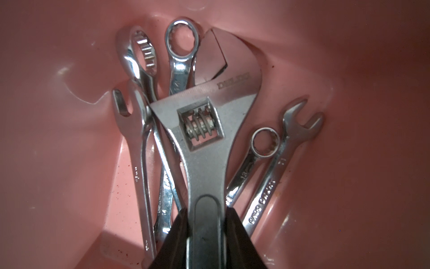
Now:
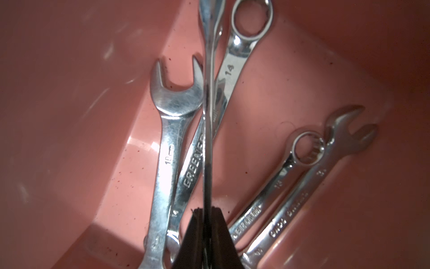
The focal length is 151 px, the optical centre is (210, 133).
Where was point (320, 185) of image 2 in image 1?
[286, 172]
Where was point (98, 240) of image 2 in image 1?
[110, 244]
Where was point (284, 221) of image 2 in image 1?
[259, 208]
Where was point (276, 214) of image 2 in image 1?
[251, 203]
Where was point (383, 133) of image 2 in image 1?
[332, 118]
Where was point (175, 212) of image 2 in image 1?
[163, 211]
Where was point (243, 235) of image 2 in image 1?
hidden
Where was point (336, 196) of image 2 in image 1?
[304, 180]
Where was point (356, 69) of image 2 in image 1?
[295, 67]
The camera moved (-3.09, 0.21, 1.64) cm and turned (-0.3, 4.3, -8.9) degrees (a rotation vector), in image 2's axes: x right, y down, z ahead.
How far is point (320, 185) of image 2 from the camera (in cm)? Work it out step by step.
Same point in image 1: (286, 172)
Lens distortion: small
Corrected for the turn = (286, 172) rotated by (0.3, -4.3, 8.9) degrees = (266, 180)
Disparity in x = 266 - 320 = -54 px
Pixels from centre = 266 - 210 = 56 px
Depth = (focal length * move right - pixels from centre * move ahead) / disparity = (151 * (-3.09) - 56 * 1.64) / (-54) = (-466.59 - 91.84) / (-54) = -558.43 / (-54) = 10.3 cm
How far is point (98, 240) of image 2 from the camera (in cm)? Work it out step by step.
Same point in image 1: (110, 244)
Lens distortion: small, but non-square pixels can throw off triangulation
Estimated depth ≈ 11.8 cm
